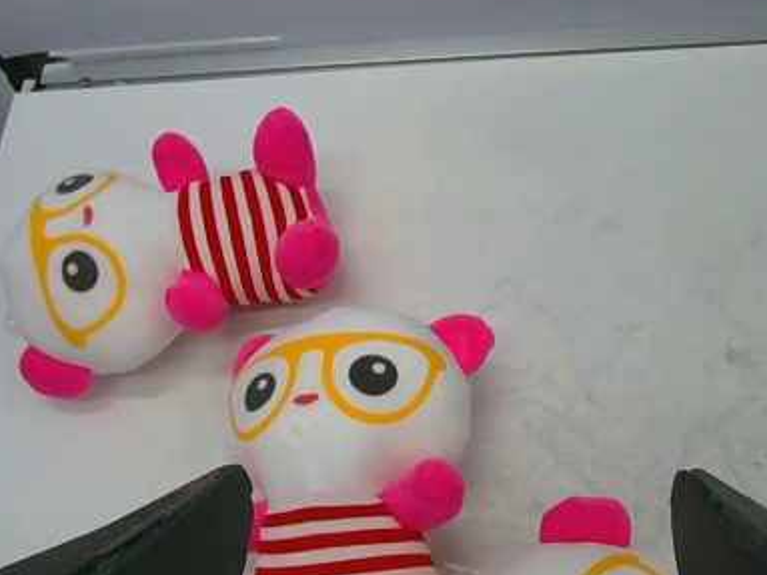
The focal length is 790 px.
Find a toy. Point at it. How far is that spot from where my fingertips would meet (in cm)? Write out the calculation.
Where the fingertips would meet: pixel (464, 484), depth ≈ 14.9 cm
Toy: pixel (119, 265), depth ≈ 41.0 cm
Forward = object depth − fingertip depth = 41.0 − 14.9 = 26.1 cm
Right of the fingertips ≈ -18.9 cm
Down from the fingertips ≈ -8.4 cm
Straight-line distance = √(forward² + right² + down²) = √(26.1² + (-18.9)² + (-8.4)²) = 33.3 cm
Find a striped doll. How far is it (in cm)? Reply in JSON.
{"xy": [349, 413], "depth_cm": 35.1}
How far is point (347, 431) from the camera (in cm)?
35.0
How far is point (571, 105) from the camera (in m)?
0.549
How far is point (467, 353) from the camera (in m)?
0.397
